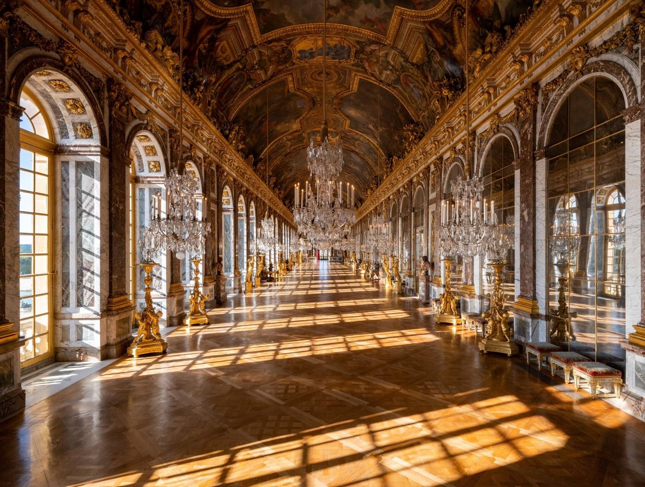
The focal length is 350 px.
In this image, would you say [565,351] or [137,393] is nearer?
[137,393]

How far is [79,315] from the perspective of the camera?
593 cm

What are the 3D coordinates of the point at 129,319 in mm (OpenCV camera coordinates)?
(-3732, 1462, 6773)

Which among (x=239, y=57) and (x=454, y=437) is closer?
(x=454, y=437)

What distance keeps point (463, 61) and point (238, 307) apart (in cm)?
1005

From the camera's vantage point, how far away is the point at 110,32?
6070mm

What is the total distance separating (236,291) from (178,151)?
762 centimetres

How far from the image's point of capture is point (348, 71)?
1409cm

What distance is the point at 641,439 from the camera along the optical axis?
11.6 ft

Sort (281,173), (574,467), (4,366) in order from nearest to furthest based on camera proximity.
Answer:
(574,467) < (4,366) < (281,173)

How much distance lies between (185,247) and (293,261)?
98.0ft

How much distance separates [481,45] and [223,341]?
910 centimetres

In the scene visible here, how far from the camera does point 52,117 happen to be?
579cm

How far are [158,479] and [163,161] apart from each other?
7.45m

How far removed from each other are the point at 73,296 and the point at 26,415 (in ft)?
7.82

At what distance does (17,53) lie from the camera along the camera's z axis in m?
4.36

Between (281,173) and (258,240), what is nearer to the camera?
(258,240)

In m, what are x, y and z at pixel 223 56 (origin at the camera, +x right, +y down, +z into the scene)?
(-3.00, -5.65, 10.57)

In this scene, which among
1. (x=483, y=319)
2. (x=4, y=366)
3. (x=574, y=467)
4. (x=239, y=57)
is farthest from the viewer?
(x=239, y=57)

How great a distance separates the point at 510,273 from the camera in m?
7.61

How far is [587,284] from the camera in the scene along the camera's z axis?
524cm

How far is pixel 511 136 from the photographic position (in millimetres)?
7410

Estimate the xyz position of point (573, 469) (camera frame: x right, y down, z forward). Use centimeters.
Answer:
(219, 197, 305)
